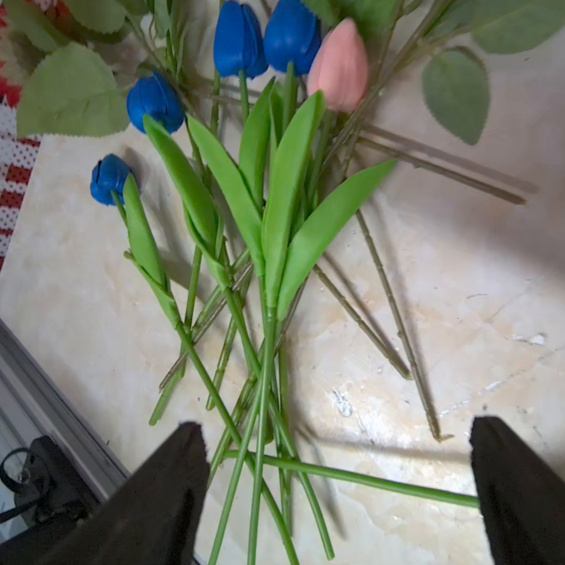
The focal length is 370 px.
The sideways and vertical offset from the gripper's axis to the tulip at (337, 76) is 0.1 cm left and 7.3 cm up.
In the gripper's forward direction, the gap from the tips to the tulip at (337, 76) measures 15.2 cm.
